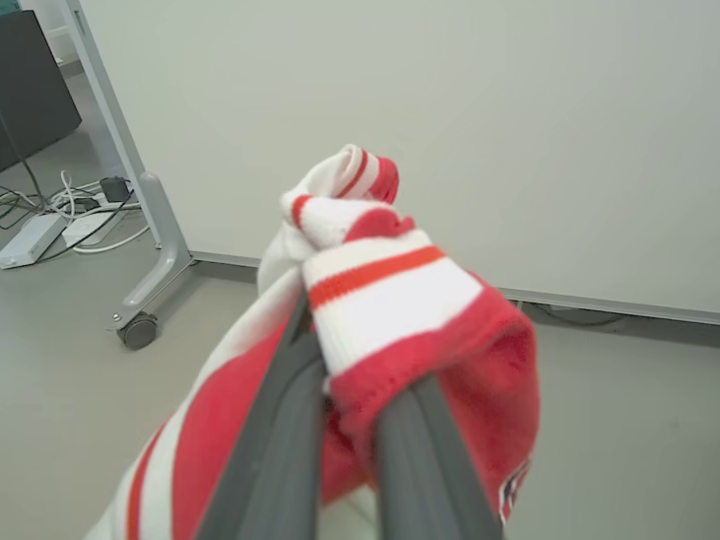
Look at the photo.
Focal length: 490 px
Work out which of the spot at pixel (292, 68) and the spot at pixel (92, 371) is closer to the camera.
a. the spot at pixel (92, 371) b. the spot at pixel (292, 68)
b. the spot at pixel (292, 68)
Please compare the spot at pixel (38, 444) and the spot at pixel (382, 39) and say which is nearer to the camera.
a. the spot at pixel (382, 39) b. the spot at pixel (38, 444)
a. the spot at pixel (382, 39)
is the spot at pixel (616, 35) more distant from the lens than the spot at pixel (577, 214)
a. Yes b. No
b. No
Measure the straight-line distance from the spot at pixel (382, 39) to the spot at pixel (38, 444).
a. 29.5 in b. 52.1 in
a. 29.5 in
